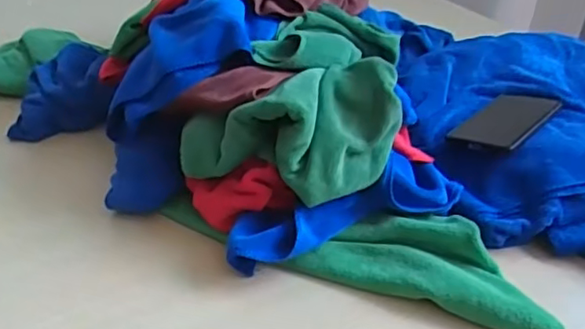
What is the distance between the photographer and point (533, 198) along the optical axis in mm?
628

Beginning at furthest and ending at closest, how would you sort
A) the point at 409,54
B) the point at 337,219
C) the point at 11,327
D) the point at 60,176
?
the point at 409,54, the point at 60,176, the point at 337,219, the point at 11,327

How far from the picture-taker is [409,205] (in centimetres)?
58.7

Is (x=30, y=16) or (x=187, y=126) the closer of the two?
(x=187, y=126)

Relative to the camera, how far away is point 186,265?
57.6cm

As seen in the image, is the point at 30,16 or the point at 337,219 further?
the point at 30,16

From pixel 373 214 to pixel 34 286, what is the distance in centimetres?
32.0

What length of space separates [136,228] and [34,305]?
0.434 feet

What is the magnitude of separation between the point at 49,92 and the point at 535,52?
67.9 centimetres

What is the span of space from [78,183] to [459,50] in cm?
55.0

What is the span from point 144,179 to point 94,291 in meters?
0.127

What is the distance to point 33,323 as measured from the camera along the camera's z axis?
0.508 meters

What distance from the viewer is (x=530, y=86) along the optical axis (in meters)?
0.823

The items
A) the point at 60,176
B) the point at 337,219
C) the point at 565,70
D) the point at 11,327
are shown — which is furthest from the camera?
the point at 565,70

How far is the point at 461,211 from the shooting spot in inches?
25.02

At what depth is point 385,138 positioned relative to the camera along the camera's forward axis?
594 millimetres

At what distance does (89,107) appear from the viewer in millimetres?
763

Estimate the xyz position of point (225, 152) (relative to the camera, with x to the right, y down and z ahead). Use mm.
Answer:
(-63, -11, 577)

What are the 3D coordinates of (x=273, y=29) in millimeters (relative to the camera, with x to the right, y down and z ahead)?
(-21, -151, 694)

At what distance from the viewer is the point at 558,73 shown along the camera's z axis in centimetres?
86.8

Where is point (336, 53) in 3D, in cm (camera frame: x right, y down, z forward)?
(4.7, -11.9, 66.0)

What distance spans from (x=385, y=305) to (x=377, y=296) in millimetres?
12

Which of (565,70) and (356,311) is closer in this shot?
(356,311)
